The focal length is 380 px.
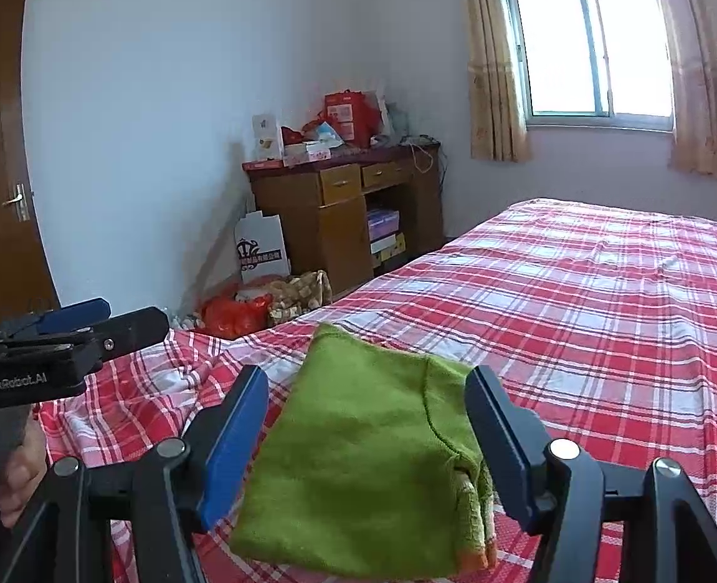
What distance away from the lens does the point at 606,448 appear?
300 mm

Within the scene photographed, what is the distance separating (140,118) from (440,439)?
1.978m

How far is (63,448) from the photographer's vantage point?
0.355 meters

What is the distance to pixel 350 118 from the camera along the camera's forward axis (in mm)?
2215

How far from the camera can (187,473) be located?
0.076m

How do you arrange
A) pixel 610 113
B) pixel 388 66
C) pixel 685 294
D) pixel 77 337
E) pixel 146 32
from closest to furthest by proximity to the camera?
pixel 77 337 → pixel 685 294 → pixel 146 32 → pixel 610 113 → pixel 388 66

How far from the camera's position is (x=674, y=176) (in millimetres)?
1500

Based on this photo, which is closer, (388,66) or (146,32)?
(146,32)

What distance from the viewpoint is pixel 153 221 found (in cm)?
174.2

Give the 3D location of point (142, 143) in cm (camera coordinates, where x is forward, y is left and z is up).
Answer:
(160.2, 109.3, 72.8)

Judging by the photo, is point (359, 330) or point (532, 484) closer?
point (532, 484)

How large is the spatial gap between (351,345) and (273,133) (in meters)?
1.758

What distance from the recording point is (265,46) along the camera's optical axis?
192.8cm

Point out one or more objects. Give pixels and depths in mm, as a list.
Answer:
- red plaid bedspread (640,310): 516 mm
- small green garment (367,466): 288 mm

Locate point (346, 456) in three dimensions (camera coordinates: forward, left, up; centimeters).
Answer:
(29.9, 1.0, -13.8)

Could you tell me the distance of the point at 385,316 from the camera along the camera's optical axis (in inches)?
24.10

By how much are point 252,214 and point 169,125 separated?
67.6cm

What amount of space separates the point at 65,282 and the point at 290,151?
133.6 cm
